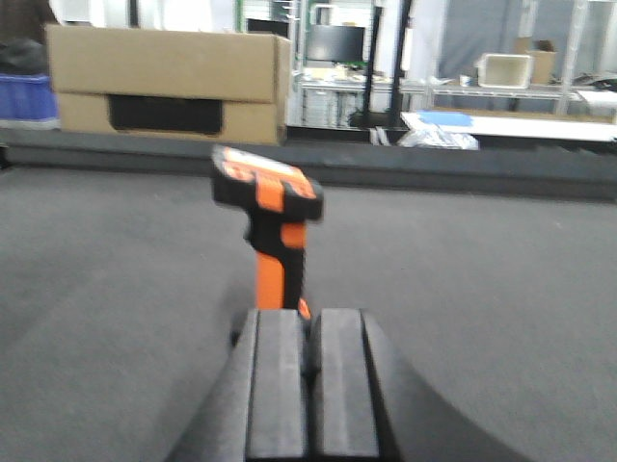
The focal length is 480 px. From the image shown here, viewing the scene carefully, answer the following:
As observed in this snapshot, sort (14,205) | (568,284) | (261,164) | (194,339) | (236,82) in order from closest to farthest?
(261,164) < (194,339) < (568,284) < (14,205) < (236,82)

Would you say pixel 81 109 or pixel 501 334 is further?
pixel 81 109

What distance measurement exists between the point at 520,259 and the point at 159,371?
49.9 cm

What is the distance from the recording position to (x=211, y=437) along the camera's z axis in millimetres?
75

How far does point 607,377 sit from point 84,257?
1.955 ft

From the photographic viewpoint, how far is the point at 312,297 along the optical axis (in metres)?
0.544

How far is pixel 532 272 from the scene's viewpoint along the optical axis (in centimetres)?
62.8

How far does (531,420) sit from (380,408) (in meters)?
0.357

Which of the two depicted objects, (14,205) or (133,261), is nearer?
(133,261)

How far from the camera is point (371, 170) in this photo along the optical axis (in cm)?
99.2

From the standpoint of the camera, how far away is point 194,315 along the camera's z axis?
0.501 metres

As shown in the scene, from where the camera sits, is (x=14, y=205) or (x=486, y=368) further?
(x=14, y=205)

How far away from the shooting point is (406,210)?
0.861 m

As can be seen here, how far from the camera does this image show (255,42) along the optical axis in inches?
38.20

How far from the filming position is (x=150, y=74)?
997 mm

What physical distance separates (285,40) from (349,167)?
321 millimetres

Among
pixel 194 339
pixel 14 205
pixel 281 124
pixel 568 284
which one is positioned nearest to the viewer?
pixel 194 339

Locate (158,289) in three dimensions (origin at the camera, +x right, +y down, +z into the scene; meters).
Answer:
(-0.171, 0.084, 0.551)

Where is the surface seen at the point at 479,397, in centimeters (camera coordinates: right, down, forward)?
(14.2, 15.0, 39.5)

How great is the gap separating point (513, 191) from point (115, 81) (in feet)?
2.800

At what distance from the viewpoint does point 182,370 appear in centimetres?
41.5

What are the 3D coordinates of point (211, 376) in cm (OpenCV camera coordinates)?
(-8.1, 13.7, 40.8)

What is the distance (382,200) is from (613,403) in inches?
22.10
